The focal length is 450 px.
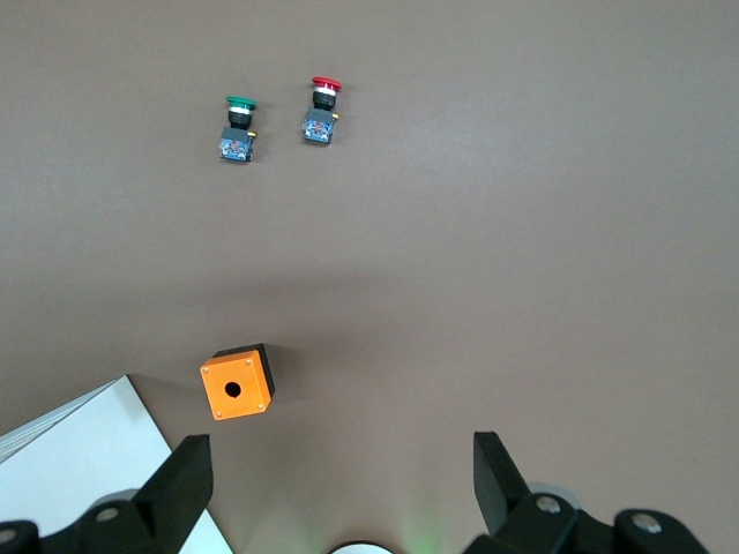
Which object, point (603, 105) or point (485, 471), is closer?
point (485, 471)

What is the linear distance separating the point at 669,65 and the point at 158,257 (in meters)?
0.732

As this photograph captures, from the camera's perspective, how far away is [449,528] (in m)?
0.697

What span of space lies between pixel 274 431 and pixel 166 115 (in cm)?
47.2

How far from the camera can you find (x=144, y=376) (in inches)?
25.91

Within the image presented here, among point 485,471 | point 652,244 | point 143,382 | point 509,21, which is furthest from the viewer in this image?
point 143,382

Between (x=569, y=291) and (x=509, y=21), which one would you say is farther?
(x=569, y=291)

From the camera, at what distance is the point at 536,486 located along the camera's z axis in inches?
26.85

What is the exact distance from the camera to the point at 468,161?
1.968 feet

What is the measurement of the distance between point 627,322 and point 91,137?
788 mm

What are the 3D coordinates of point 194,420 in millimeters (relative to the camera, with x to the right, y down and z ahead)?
(-267, 214, 669)

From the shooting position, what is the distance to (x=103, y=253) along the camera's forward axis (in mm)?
627

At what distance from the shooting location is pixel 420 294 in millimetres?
632

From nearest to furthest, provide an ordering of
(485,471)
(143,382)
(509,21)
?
(485,471) → (509,21) → (143,382)

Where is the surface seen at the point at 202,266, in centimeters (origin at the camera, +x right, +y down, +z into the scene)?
(-23.9, -1.8, 62.9)

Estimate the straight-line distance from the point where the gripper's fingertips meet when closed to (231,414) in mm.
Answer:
488

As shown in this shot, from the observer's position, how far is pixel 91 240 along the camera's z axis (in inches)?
24.57

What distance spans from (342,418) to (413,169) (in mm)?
376

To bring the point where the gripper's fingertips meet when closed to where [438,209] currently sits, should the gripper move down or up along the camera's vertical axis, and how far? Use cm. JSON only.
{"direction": "up", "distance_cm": 15.5}

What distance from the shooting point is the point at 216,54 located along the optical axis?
58.1cm

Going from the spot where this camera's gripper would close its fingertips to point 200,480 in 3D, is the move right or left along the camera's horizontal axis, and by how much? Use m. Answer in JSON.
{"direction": "left", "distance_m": 0.044}

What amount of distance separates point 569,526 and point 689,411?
0.720 meters

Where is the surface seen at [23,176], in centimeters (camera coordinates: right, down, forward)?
(-48.0, -14.2, 60.9)

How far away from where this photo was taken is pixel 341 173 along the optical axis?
606mm

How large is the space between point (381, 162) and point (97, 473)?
0.521m

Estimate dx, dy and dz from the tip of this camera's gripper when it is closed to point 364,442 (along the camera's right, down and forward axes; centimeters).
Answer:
(-0.1, 18.8, 51.0)
